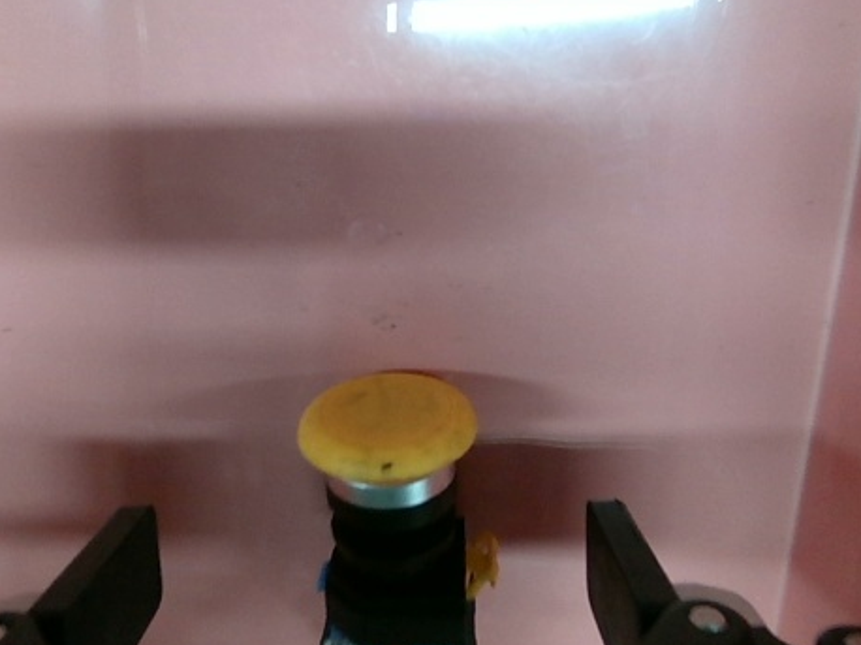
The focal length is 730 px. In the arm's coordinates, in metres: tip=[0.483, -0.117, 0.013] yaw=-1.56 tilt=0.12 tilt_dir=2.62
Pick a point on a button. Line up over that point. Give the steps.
Button: pixel (390, 531)
Where the gripper would land: (374, 516)
Offset right in the picture ≈ 0.004 m
Offset up in the picture ≈ 0.003 m
Picture right, in the arm's axes = (cos(yaw), sin(yaw)) = (cos(-1.56), sin(-1.56)) = (0.011, -1.000)
Picture up, in the arm's axes = (-sin(yaw), cos(yaw)) = (1.000, 0.011)
Move = offset right × picture right + offset up × picture up = 0.004 × (0.011, -1.000) + 0.003 × (1.000, 0.011) = (0.003, -0.004) m
Target = tip + move = (0.483, -0.117) + (0.003, -0.004) = (0.486, -0.121) m
Length of the move = √(0.003² + (-0.004)²) = 0.005 m
Lined up to begin with (within 0.02 m)? 0.005 < 0.02, so yes
